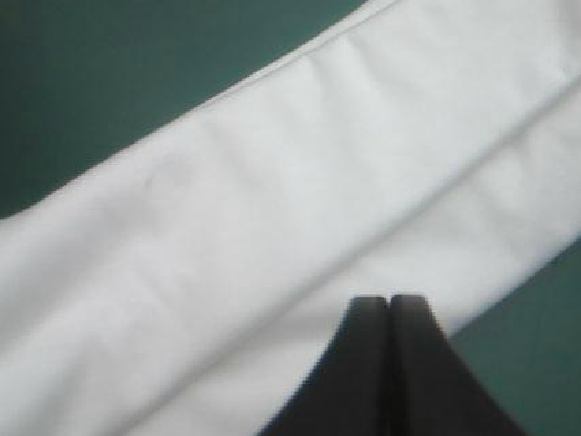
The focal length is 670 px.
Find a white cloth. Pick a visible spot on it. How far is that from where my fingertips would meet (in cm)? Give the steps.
Where the fingertips would meet: at (395, 343), depth ≈ 12.0 cm
White cloth: at (454, 131), depth ≈ 27.4 cm
Ahead = object depth - fingertip depth = 27.4 - 12.0 = 15.4 cm
Right of the fingertips ≈ 2.6 cm
Down from the fingertips ≈ -4.5 cm
Total distance = √(ahead² + right² + down²) = √(15.4² + 2.6² + (-4.5)²) = 16.3 cm
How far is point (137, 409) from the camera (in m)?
0.22
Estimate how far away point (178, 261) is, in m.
0.24
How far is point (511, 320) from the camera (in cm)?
25.4
